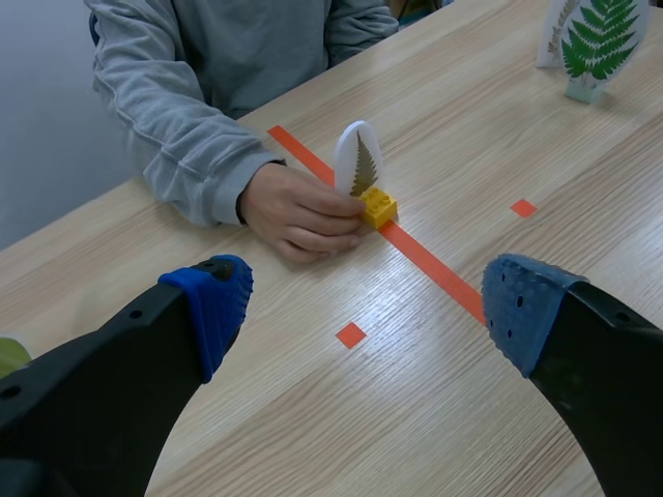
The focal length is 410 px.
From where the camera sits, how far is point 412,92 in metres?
0.550

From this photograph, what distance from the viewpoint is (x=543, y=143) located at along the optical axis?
0.451 m

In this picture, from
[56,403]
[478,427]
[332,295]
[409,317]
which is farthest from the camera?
[332,295]

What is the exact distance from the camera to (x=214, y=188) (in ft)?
1.391

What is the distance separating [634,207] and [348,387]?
1.040ft

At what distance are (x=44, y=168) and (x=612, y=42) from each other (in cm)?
97.7

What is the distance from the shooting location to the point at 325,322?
374 mm

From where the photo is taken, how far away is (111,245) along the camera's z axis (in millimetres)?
488

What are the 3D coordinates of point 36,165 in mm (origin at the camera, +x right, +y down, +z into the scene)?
(-606, -187, 818)

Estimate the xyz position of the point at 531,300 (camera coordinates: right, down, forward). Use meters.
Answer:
(0.050, 0.011, 0.103)

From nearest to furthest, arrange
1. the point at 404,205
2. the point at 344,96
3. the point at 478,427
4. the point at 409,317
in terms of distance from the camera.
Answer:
1. the point at 478,427
2. the point at 409,317
3. the point at 404,205
4. the point at 344,96

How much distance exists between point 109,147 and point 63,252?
18.34 inches

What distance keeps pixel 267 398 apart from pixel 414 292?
159mm

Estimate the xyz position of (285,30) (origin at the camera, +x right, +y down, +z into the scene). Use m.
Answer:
(-0.074, -0.338, 0.603)

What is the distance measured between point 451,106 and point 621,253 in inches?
10.65

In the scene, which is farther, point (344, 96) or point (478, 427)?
point (344, 96)

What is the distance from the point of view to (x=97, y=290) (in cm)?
44.9

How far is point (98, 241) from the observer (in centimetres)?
49.5

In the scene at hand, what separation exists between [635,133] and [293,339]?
42.2cm

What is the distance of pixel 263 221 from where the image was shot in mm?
419

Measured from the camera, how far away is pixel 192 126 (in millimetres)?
434

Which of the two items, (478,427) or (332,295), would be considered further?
(332,295)

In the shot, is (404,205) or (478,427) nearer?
(478,427)
